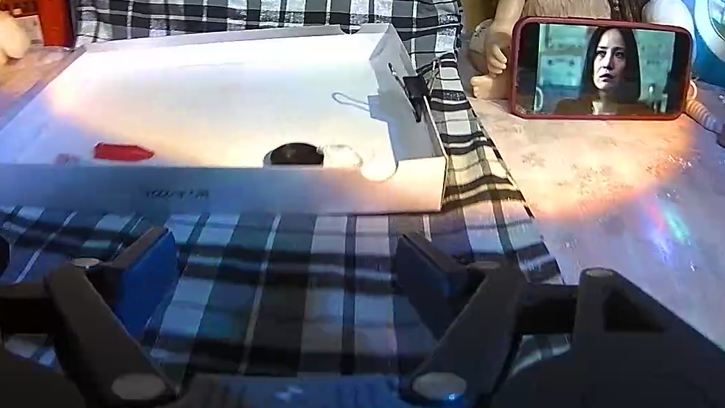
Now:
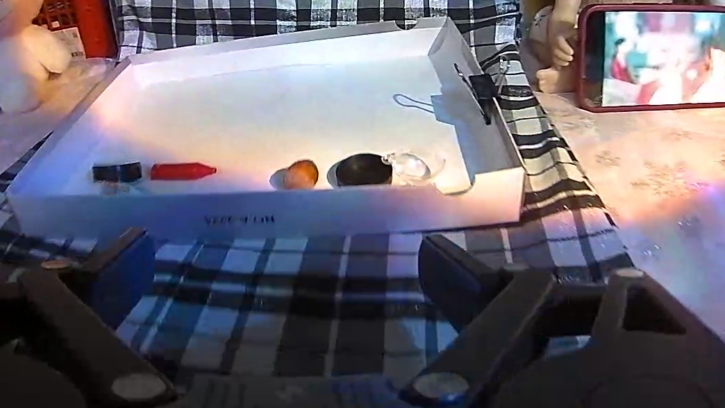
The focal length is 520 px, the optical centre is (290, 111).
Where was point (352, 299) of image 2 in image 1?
[277, 270]
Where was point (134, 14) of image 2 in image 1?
[92, 5]
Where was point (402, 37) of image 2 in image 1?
[345, 41]
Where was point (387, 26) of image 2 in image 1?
[331, 30]
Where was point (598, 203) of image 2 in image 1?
[518, 197]
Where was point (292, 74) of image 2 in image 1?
[238, 70]
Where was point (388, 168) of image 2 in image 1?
[320, 157]
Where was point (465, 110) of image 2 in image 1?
[399, 109]
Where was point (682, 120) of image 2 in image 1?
[613, 130]
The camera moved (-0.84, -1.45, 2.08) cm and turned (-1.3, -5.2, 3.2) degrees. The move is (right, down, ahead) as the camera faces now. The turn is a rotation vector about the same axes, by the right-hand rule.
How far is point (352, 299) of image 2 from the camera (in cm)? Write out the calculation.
In image 1: (277, 270)
Lens distortion: too large to triangulate
Depth by eye ≈ 22.6 cm
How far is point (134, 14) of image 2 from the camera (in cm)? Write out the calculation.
In image 1: (92, 5)
Lens distortion: too large to triangulate
Depth by eye ≈ 50.9 cm
